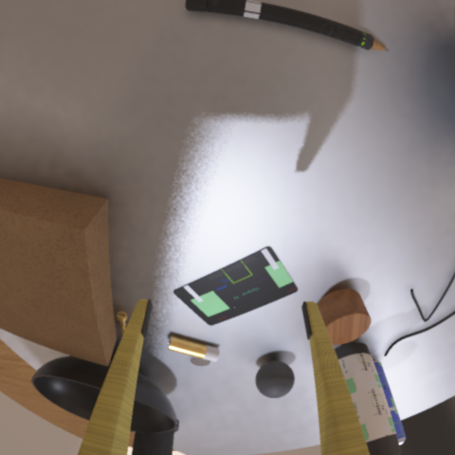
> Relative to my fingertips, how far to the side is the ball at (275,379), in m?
I'd say 0.05m to the right.
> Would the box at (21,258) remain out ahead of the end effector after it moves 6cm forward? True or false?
False.
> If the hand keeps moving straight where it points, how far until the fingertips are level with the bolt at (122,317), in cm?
5cm from the fingertips.
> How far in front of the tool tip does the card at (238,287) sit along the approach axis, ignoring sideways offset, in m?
The card at (238,287): 0.06m.
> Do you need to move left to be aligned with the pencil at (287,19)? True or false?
False.
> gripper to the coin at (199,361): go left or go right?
Left, that's it.
